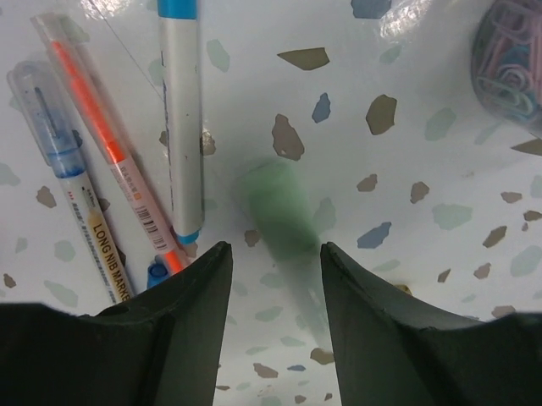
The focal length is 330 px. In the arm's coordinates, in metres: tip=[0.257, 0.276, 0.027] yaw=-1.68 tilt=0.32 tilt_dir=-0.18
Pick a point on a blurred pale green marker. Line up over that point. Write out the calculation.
Blurred pale green marker: at (275, 204)
Spot straight below the gripper: (274, 228)
Error right in the image ≈ 0.001 m
Error up in the image ≈ 0.013 m
Image right, in the arm's axes = (cos(yaw), sin(yaw)) = (cos(-1.68), sin(-1.68)) = (-0.109, -0.994)
Image up, in the arm's axes = (-sin(yaw), cos(yaw)) = (0.994, -0.109)
Move = error right × image right + error up × image up = 0.001 × (-0.109, -0.994) + 0.013 × (0.994, -0.109) = (0.013, -0.002) m
Goal = tip + move = (0.257, 0.276) + (0.013, -0.002) = (0.270, 0.274) m
Distance to move = √(0.013² + (-0.002)²) = 0.013 m
Lined up to begin with (within 0.02 m)? 0.013 < 0.02, so yes
